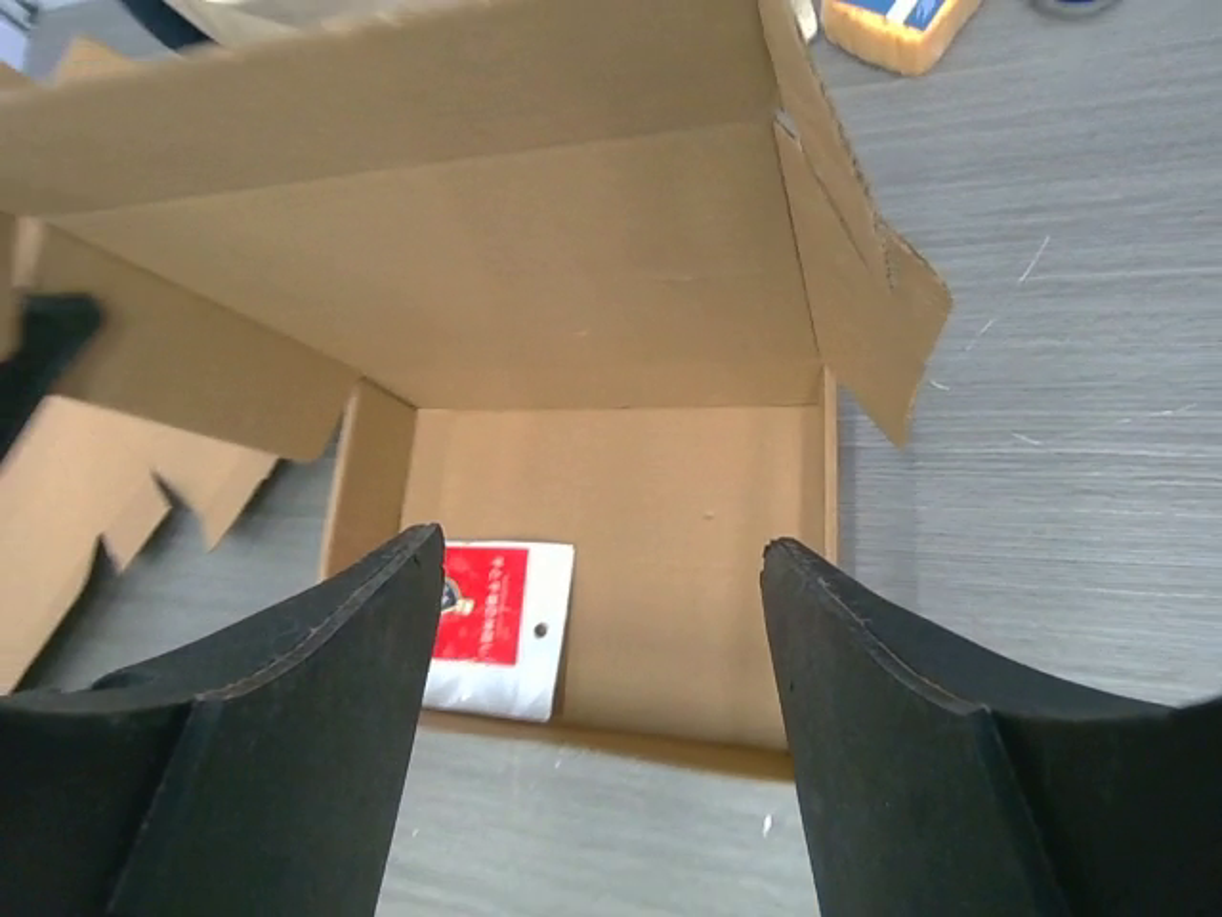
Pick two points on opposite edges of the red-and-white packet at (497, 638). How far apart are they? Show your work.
Real span ≈ 9.5 cm
Edges: (487, 714), (512, 542)
Span in the image = √((512 - 487)² + (714 - 542)²) = 174 px
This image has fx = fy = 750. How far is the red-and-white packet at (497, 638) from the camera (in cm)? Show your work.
Depth = focal length × real span / span in the image = 750 × 9.5 / 174 = 40.9 cm
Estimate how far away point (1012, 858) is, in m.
0.061
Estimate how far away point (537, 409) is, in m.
0.445
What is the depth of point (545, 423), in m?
0.442
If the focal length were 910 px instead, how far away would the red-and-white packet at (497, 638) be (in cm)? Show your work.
Depth = focal length × real span / span in the image = 910 × 9.5 / 174 = 49.7 cm
